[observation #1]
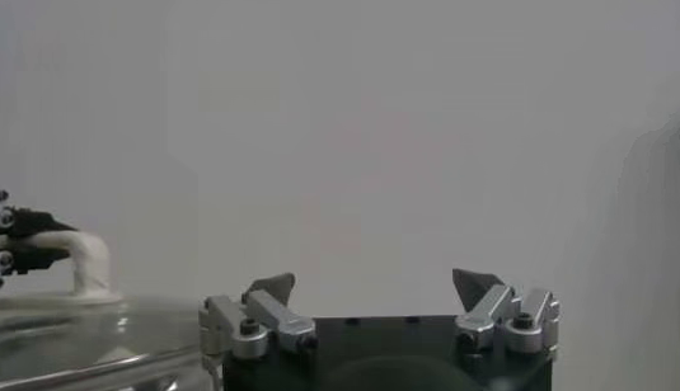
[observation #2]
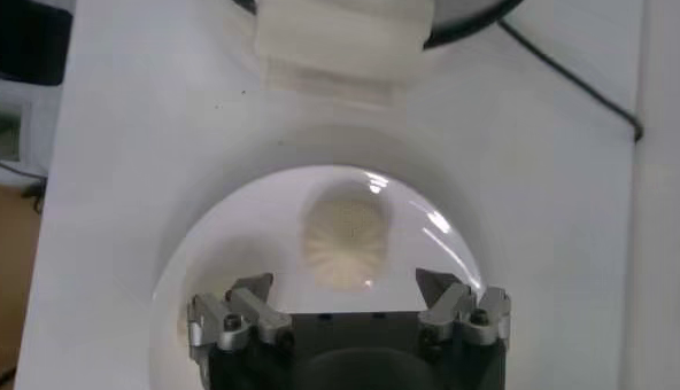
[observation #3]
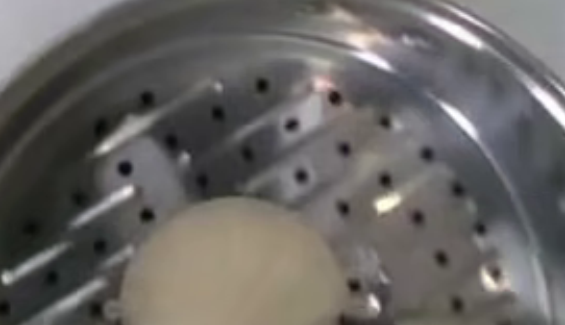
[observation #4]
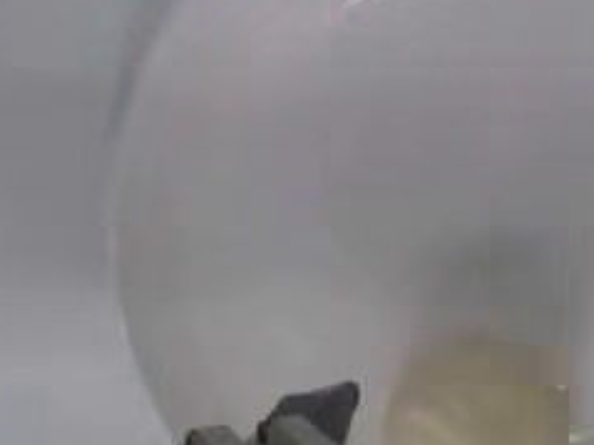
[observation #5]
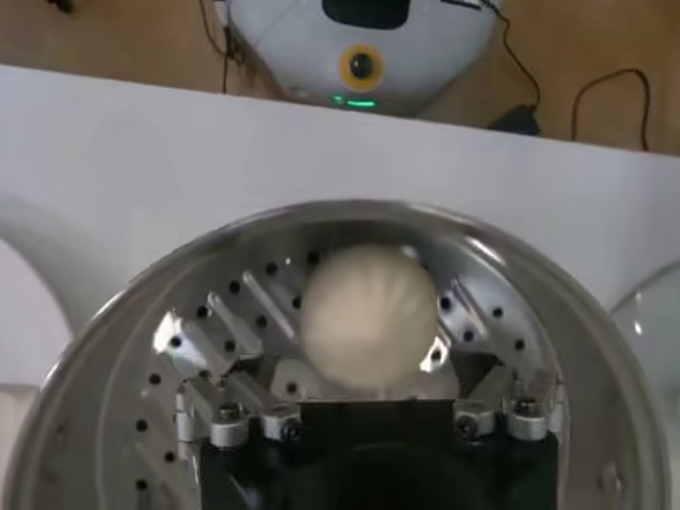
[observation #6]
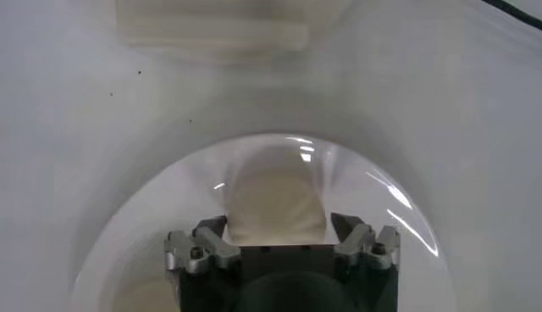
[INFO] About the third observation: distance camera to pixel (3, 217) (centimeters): 29.0
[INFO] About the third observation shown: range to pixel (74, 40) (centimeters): 23.4
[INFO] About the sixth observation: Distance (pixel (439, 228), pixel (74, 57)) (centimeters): 37.5
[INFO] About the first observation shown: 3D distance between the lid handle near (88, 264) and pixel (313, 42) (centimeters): 51.4
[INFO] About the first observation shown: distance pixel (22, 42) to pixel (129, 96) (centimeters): 20.0
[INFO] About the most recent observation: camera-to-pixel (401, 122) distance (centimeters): 27.8
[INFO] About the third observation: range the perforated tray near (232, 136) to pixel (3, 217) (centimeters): 10.9
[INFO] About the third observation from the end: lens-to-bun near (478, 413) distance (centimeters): 33.0
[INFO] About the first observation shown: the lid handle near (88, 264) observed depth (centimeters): 27.0
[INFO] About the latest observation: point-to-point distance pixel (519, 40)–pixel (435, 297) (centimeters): 28.8
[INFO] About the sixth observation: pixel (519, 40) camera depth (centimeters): 30.3
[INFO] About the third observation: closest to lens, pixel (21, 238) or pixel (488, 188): pixel (21, 238)
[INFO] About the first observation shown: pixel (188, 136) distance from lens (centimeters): 69.8
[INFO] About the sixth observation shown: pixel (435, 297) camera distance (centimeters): 25.1
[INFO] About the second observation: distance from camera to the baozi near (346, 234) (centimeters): 35.3
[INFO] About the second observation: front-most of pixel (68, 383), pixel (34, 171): pixel (68, 383)
